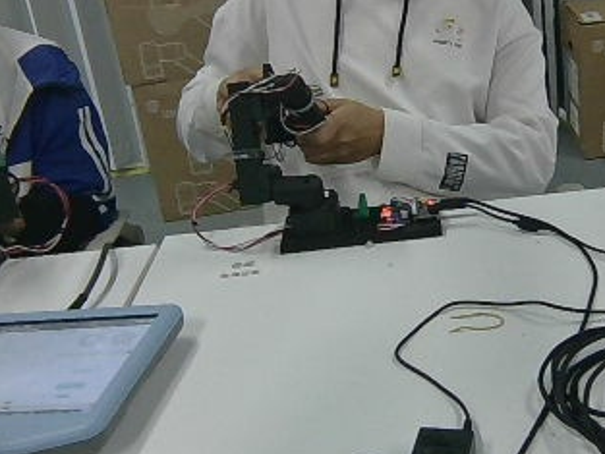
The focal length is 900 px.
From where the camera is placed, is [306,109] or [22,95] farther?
[22,95]

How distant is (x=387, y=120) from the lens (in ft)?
4.188

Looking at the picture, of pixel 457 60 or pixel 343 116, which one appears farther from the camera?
pixel 457 60

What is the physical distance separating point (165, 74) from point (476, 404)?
2.280m

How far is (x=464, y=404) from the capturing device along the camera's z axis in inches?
30.58

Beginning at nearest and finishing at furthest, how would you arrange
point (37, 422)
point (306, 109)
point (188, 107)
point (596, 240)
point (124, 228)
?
1. point (37, 422)
2. point (596, 240)
3. point (306, 109)
4. point (124, 228)
5. point (188, 107)

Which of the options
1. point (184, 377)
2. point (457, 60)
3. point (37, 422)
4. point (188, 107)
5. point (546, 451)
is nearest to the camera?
point (546, 451)

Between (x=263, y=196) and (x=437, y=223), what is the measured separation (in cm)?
21.2

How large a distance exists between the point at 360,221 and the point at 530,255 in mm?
222

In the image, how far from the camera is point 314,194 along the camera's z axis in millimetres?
1092

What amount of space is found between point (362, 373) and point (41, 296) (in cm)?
43.2

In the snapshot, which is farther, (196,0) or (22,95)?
(196,0)

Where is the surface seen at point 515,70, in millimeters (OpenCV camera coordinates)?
(332, -246, 1374)

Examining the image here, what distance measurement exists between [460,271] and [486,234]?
91 mm

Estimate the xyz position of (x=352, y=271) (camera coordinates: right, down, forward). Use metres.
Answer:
(0.057, 0.051, 1.027)

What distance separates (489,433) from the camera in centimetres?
73.7

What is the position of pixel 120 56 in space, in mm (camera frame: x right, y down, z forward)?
(-556, -528, 2870)

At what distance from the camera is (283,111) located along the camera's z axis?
1129 mm

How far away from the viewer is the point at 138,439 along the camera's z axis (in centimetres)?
82.0

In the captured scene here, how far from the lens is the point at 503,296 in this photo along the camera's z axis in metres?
0.925

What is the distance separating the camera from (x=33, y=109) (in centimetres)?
142.4

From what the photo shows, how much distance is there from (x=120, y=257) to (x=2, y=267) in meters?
0.147

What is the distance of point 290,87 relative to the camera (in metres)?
1.114
